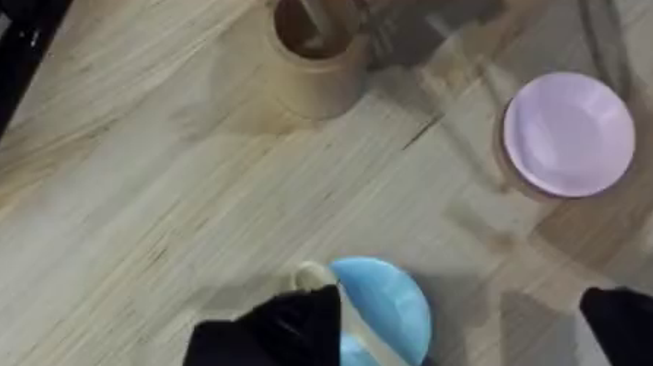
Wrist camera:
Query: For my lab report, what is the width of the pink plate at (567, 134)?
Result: about 3.1 inches
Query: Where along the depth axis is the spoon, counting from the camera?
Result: about 11.4 inches
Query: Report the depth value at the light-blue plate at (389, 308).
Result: about 12.0 inches
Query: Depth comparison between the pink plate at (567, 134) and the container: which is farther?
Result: the pink plate
